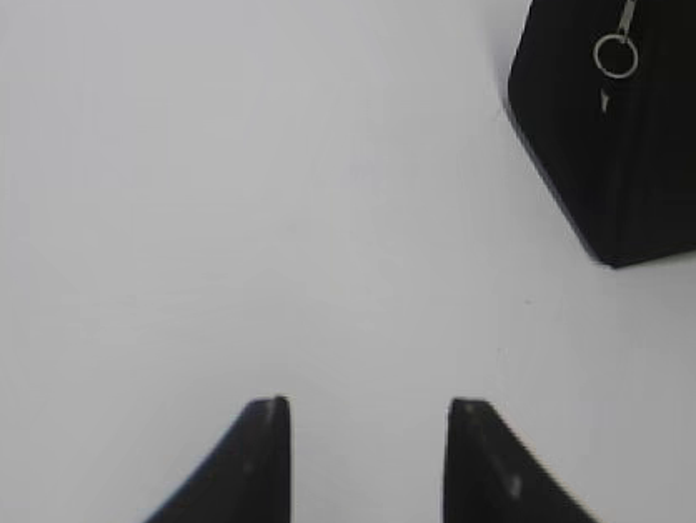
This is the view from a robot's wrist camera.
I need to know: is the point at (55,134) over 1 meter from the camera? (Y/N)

N

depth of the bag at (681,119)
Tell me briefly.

Around 0.364 meters.

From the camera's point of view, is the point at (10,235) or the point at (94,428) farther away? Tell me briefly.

The point at (10,235) is further.

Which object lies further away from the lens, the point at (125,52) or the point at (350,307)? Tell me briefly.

My answer is the point at (125,52).

